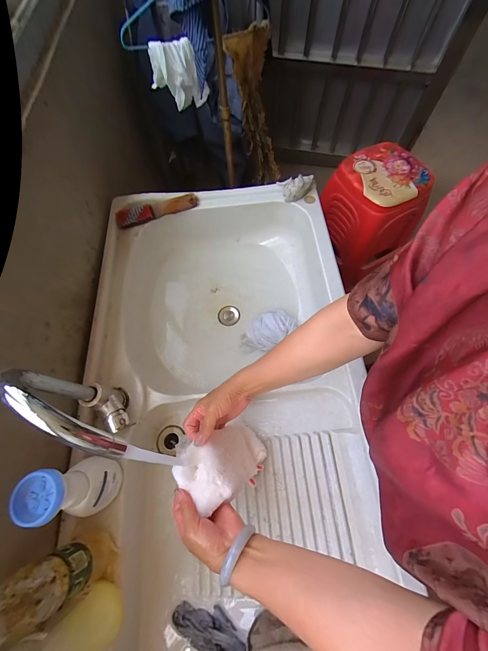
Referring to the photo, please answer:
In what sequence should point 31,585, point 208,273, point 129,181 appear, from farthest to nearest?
point 129,181
point 208,273
point 31,585

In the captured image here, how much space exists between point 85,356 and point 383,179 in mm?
1107

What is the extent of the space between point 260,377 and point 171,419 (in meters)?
0.313

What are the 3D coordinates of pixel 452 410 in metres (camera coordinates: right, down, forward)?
(0.181, 0.073, 0.237)

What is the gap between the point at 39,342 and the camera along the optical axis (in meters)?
0.462

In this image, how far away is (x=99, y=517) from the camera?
1.547 feet

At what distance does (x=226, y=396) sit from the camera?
455 millimetres

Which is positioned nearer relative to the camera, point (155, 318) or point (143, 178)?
point (155, 318)

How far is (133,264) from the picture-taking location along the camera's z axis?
2.458 feet

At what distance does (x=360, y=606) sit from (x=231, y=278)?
750 mm

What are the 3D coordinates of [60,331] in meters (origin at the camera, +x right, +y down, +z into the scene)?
(-0.347, 0.011, 0.516)

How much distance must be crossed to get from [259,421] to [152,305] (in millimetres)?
435

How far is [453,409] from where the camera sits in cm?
23.5

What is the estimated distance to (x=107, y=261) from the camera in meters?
0.694

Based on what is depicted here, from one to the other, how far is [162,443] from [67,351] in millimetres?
284

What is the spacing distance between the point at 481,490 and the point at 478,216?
0.684 ft

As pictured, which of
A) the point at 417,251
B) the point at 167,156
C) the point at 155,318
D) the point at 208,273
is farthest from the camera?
the point at 167,156

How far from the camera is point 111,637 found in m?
0.405

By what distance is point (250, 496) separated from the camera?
21.67 inches

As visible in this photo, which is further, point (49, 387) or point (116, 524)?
point (116, 524)

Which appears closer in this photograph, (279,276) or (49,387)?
(49,387)

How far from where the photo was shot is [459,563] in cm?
23.2

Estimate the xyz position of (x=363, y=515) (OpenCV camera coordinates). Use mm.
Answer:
(216, 342, 491)
